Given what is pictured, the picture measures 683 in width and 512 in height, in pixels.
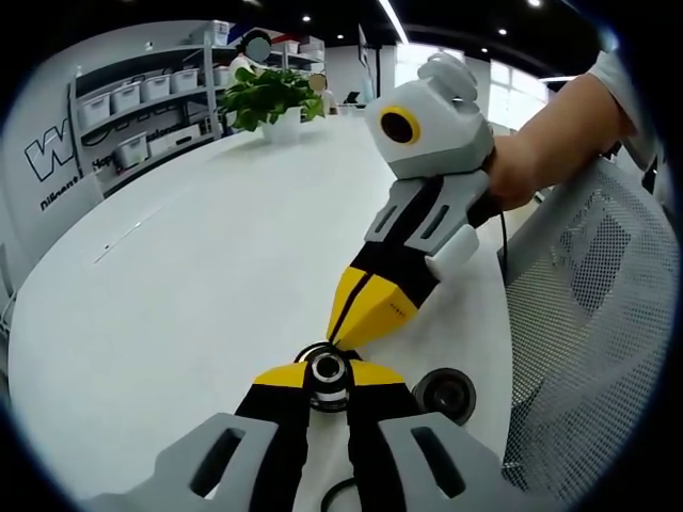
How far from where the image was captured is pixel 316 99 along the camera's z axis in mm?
606

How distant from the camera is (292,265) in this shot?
8.75 inches

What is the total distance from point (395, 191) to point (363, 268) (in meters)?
0.067

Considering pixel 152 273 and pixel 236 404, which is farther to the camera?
pixel 152 273

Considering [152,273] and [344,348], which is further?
[152,273]

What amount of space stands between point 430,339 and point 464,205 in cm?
10.4

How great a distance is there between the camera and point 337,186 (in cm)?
37.1

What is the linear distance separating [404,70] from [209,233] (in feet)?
18.448

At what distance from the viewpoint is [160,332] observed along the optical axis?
153 mm

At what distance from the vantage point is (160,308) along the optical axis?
0.568 feet

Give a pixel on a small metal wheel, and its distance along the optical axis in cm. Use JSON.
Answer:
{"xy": [330, 366], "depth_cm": 12.8}

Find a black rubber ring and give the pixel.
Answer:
(317,349)

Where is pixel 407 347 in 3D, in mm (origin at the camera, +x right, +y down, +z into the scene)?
(51, 65, 154)

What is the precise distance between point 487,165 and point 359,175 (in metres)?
0.315

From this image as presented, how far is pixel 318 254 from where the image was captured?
234 mm

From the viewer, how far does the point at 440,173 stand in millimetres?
129

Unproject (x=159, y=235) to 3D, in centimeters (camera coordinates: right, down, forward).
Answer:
(-28.6, -4.0, 27.7)

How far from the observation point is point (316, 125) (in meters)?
1.040

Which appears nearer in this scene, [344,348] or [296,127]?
[344,348]
